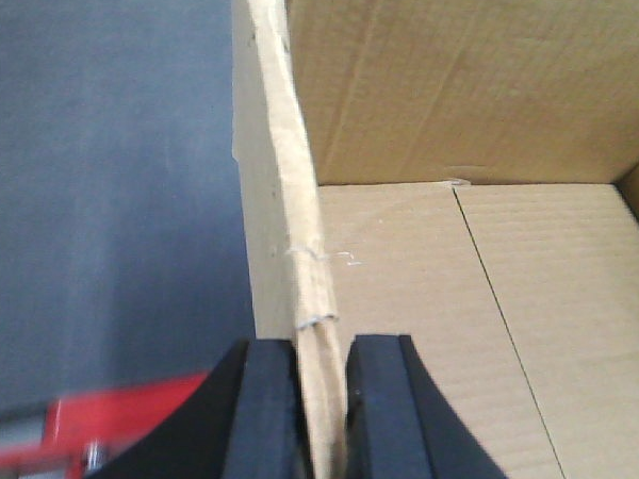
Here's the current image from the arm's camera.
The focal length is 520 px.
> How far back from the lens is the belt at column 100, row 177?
Close to 567 millimetres.
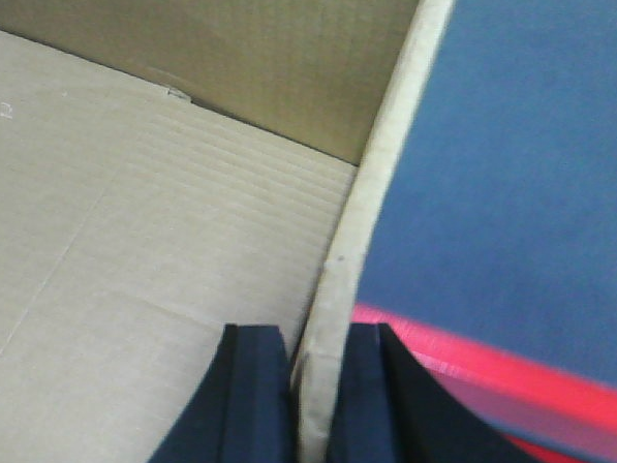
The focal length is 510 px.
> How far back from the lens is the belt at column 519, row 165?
Close to 517 millimetres.
